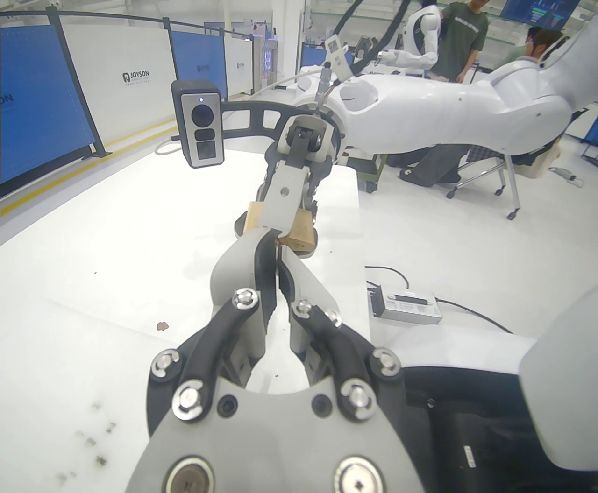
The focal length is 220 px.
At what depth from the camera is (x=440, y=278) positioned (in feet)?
4.085

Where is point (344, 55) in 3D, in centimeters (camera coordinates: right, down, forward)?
(4.3, -13.6, 15.1)

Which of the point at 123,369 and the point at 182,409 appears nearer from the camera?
the point at 182,409

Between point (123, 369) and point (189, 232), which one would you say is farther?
point (189, 232)

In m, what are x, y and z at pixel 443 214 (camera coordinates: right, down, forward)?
(1.316, -0.278, 1.782)

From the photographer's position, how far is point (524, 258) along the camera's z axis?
1443mm

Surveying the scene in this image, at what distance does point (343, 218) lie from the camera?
0.448 metres

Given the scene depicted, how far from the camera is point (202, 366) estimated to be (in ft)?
0.213

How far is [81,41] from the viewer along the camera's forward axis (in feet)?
5.263

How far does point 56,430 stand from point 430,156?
262.3cm

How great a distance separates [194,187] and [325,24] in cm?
585.5

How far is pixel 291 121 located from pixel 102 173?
225.8 cm

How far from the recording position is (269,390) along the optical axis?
216 mm

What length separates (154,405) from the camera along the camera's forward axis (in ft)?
0.199

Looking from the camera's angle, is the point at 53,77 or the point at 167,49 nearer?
the point at 53,77

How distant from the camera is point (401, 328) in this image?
3.108 ft

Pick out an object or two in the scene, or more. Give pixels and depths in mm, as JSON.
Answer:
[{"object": "brass lock", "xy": [302, 233], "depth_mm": 140}]

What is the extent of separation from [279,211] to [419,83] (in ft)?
0.966
